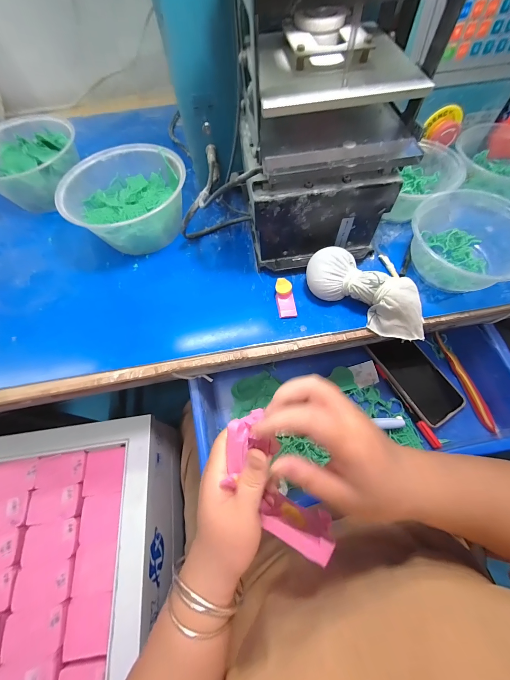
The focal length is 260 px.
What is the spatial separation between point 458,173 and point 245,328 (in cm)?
35.9

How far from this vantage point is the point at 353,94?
194 millimetres

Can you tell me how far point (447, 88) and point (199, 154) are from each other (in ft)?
1.11

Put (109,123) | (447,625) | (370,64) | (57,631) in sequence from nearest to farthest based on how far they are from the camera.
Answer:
(447,625), (370,64), (57,631), (109,123)

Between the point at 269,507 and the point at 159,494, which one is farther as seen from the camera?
the point at 159,494

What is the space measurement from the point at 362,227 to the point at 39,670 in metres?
0.66

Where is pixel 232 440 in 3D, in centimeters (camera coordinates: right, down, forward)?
(-1.7, 8.1, 21.9)

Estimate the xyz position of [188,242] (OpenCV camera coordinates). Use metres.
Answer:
(-0.098, -0.147, 0.387)

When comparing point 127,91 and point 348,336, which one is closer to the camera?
point 348,336

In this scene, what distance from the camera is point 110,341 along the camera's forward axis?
0.33 m

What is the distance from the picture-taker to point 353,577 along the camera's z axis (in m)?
0.23

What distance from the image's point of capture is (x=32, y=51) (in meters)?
0.53

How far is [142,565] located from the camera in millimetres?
360

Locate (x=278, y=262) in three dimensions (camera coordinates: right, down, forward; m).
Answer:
(0.032, -0.104, 0.343)

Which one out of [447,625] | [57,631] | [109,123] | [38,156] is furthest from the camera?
[109,123]

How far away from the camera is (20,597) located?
0.37 metres

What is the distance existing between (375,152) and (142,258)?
31.8 cm

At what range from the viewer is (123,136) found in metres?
0.53

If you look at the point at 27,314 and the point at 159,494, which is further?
the point at 159,494

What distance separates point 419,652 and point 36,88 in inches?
41.28

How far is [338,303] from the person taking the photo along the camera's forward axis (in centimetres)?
32.8

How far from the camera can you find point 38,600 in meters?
0.36

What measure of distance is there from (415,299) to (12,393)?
1.516 ft
